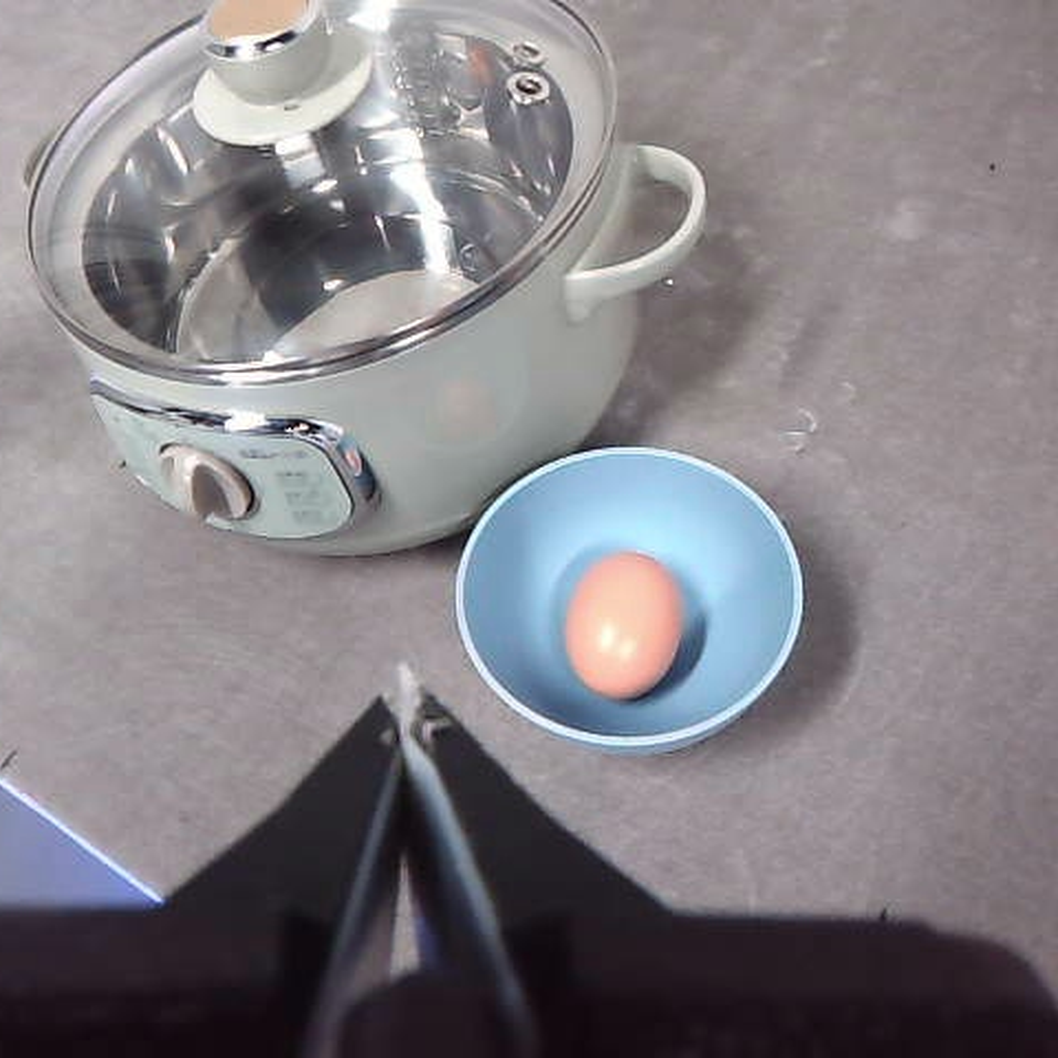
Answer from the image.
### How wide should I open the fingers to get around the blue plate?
12.0 cm

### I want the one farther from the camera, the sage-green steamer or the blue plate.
The sage-green steamer

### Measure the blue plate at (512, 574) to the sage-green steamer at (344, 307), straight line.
19.7 cm

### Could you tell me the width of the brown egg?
4.3 cm

